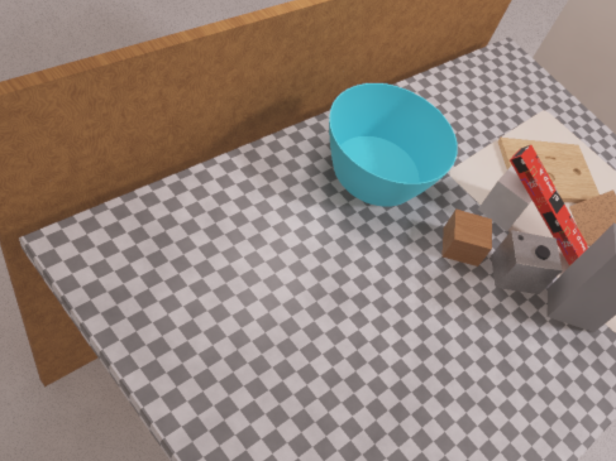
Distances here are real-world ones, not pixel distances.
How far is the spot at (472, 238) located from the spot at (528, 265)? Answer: 10.0 cm.
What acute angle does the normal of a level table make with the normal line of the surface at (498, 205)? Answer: 90°.
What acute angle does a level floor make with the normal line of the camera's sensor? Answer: 52°.
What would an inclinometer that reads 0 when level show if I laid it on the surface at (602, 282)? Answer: 90°.
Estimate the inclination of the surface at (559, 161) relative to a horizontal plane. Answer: 1°.
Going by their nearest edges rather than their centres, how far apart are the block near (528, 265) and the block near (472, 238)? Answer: 2.4 cm.
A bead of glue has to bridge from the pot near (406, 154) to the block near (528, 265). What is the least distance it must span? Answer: 14.2 cm.
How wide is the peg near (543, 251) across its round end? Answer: 2.5 cm.
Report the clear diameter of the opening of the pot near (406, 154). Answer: 22.1 cm.
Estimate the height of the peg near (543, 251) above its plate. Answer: 0.6 cm.
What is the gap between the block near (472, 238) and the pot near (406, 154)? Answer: 5.6 cm.
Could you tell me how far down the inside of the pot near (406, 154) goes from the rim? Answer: 9.8 cm.
